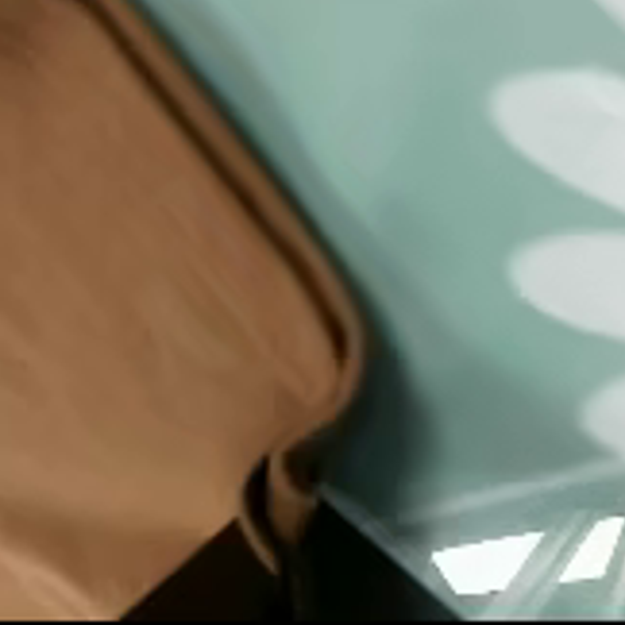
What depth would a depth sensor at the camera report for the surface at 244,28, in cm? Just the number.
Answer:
12.5
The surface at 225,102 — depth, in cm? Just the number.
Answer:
13.4
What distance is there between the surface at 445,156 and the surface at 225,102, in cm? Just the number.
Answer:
3.6
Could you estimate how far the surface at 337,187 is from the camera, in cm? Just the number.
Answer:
13.0
